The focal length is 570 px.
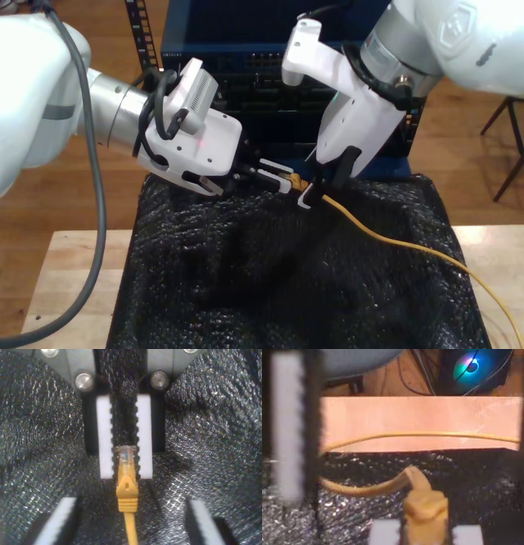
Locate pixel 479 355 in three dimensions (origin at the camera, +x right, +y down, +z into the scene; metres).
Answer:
(0.268, -0.283, 1.754)

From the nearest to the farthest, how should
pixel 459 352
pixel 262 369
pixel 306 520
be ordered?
pixel 262 369
pixel 306 520
pixel 459 352

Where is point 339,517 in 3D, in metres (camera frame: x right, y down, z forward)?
(-0.045, 0.059, 0.496)

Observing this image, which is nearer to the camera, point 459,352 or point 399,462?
point 399,462

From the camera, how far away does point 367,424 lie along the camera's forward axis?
0.683 m

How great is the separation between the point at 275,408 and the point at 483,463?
0.415 metres

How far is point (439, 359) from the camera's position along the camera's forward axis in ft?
5.901

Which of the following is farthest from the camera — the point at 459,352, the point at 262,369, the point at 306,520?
the point at 459,352

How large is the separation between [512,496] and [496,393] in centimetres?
145.8

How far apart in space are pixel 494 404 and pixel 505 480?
218 mm

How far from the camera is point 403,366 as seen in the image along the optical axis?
2016 mm

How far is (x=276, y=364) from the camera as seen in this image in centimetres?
14.7

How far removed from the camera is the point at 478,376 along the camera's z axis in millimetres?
1828

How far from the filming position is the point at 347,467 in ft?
1.767

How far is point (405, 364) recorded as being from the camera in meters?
2.026

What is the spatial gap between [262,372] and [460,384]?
1.714 meters

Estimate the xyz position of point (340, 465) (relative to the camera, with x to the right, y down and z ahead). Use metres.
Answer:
(-0.049, 0.017, 0.541)

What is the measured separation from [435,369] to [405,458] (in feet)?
4.450

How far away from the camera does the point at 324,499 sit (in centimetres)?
50.9

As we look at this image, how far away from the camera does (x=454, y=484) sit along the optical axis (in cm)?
52.8

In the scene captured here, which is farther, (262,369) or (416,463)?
(416,463)

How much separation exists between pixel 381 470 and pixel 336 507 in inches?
2.27

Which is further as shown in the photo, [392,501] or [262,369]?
[392,501]
